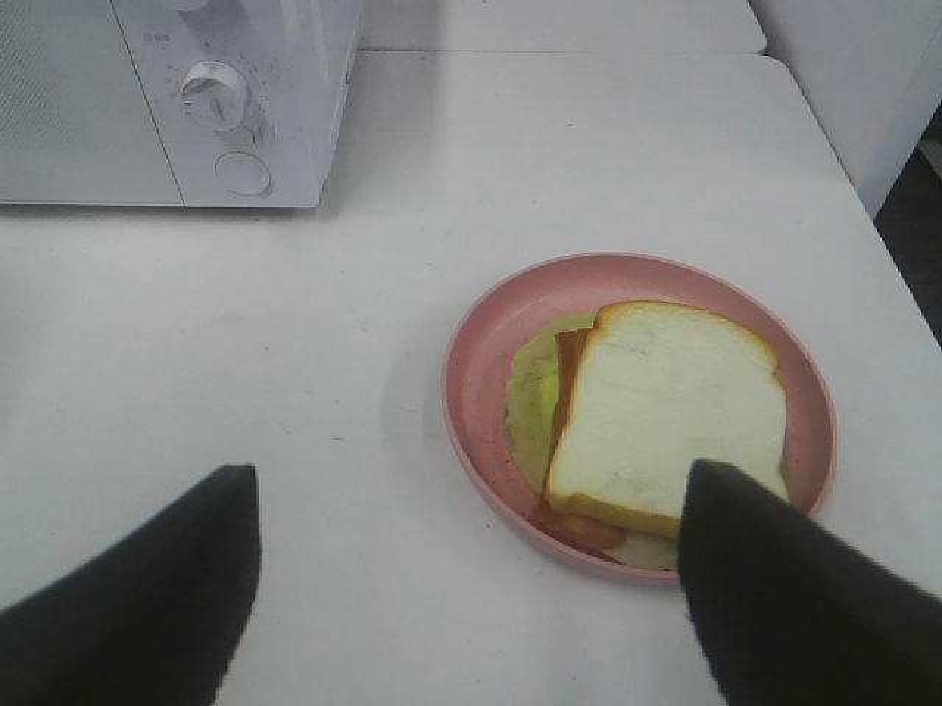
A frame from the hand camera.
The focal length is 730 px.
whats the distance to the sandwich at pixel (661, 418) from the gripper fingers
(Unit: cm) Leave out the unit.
25.6

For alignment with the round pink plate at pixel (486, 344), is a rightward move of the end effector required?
Yes.

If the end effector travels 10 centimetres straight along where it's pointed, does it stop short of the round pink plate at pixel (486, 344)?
Yes.

